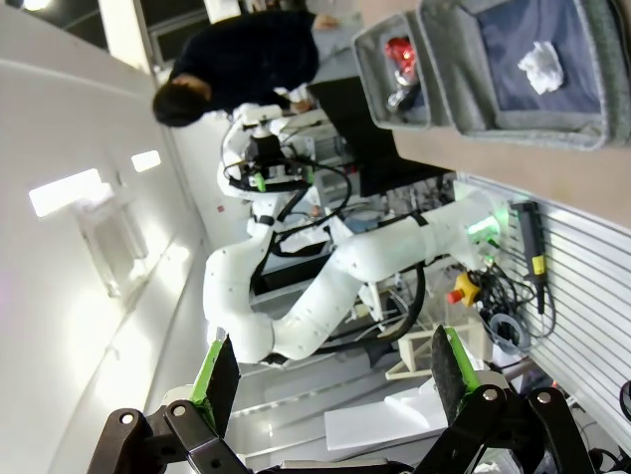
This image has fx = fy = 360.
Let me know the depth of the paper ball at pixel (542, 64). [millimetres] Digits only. 332
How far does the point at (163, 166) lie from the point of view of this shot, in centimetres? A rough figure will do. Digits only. 495
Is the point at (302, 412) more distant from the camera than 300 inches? no
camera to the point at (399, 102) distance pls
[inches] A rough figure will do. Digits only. 29
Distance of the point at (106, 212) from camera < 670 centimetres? yes
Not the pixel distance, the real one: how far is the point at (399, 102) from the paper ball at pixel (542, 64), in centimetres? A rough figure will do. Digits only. 43
